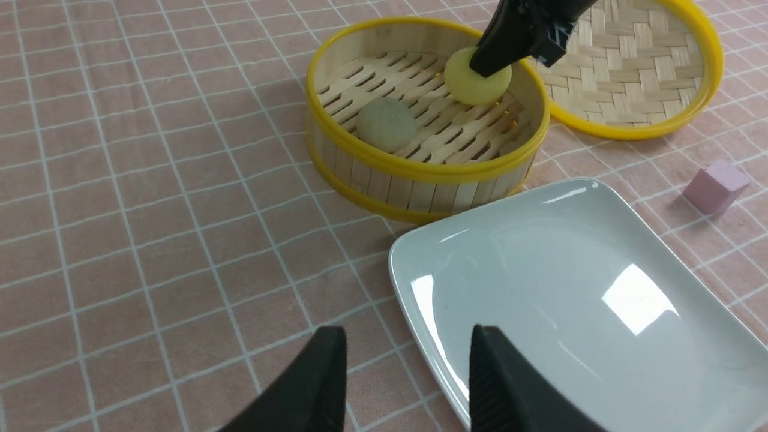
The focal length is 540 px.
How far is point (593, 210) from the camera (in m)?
0.475
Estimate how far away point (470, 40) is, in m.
0.542
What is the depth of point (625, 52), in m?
0.614
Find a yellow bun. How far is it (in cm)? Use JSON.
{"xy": [476, 90], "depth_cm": 48.8}
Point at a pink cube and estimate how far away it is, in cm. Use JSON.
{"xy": [718, 185], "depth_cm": 48.9}
